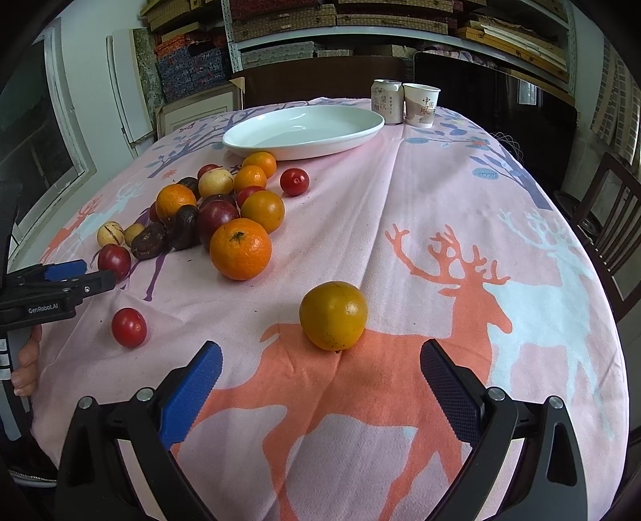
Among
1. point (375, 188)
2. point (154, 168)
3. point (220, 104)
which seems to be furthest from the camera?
point (220, 104)

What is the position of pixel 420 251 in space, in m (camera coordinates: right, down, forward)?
(0.075, -0.017, 0.179)

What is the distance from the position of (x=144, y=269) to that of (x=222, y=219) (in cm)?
10.4

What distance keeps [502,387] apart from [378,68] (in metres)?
1.263

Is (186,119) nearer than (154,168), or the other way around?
(154,168)

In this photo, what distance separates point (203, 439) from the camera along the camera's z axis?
9.9cm

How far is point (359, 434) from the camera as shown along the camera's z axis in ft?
0.334

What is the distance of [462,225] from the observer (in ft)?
0.637

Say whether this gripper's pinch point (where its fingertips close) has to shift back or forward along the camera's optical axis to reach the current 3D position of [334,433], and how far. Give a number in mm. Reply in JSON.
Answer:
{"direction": "back", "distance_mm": 26}

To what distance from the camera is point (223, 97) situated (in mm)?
991

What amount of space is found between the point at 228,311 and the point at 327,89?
48.12 inches

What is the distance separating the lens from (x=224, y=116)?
1.836ft

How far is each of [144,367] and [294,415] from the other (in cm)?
10.7

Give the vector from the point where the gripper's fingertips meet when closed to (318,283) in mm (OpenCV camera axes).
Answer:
(-4, -30, 37)

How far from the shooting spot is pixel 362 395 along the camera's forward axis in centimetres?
11.6

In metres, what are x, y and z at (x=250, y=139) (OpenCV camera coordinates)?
(-0.124, -0.230, 0.368)

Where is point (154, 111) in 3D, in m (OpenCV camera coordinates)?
(-1.077, -1.042, 1.051)

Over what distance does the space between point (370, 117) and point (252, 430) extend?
43.7 cm

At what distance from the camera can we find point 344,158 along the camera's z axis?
11.56 inches

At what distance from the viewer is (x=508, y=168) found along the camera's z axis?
0.253 m

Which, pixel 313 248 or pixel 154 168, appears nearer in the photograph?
pixel 313 248

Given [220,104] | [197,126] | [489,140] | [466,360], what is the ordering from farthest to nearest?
[220,104] > [197,126] > [489,140] > [466,360]

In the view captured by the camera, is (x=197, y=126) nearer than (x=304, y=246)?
No

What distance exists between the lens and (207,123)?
0.546 meters

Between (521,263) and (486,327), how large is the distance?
82 millimetres

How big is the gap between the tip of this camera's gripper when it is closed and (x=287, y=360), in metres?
0.024

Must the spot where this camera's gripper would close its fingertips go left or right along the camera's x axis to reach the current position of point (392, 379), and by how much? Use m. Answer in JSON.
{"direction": "right", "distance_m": 0.036}
